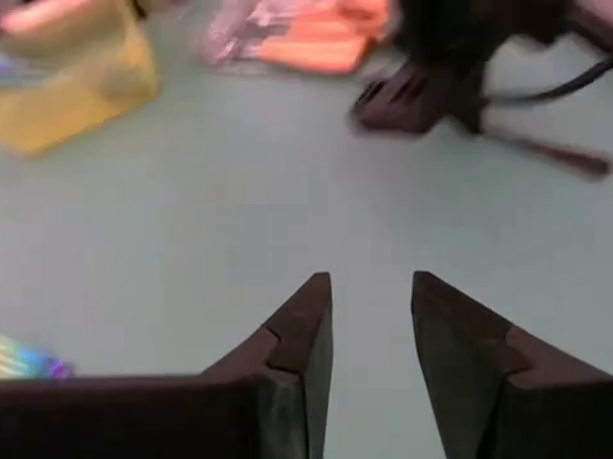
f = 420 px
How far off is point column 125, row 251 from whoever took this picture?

Approximately 35.6 cm.

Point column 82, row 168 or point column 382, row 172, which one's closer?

Pretty sure it's point column 382, row 172.

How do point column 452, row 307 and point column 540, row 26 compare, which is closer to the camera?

Closer: point column 452, row 307

